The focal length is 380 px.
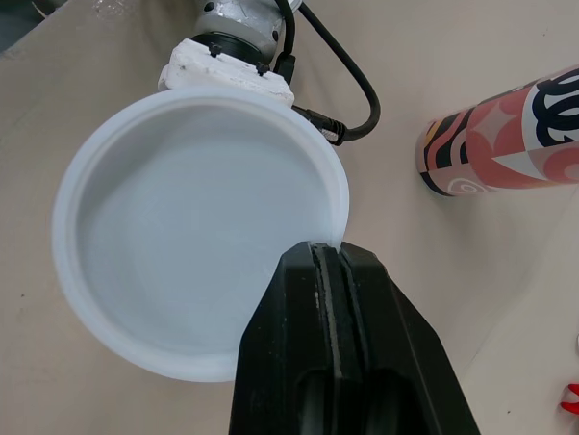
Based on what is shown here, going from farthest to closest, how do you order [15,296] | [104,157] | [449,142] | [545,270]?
1. [545,270]
2. [449,142]
3. [15,296]
4. [104,157]

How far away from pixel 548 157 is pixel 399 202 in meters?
0.105

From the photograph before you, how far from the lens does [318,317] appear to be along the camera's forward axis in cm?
6.3

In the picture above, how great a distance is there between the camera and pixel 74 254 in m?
0.085

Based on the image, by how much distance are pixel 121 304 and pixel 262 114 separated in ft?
0.192

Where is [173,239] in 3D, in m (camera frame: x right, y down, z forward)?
(-0.031, 0.006, 0.101)

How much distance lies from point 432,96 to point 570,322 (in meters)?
0.250

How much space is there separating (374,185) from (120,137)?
0.703 feet

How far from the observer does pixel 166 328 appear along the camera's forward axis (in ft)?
0.314

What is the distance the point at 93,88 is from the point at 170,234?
160 mm

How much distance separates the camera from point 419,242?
0.287 meters

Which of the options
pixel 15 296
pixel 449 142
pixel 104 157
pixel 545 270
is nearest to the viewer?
pixel 104 157

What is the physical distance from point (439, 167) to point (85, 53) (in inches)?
9.43

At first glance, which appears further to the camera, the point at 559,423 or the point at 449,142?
the point at 559,423

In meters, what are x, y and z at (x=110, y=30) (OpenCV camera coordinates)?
(-0.105, -0.110, 0.218)

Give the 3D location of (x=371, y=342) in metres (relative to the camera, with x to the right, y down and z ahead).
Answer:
(0.013, 0.020, 0.059)

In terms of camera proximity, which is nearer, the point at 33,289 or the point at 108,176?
the point at 108,176

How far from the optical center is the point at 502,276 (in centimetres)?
31.5

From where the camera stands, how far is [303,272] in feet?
0.234

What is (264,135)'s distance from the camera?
0.320ft

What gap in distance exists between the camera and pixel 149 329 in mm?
93

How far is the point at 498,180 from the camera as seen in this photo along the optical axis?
23.1 centimetres

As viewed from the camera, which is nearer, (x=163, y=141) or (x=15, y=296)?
(x=163, y=141)
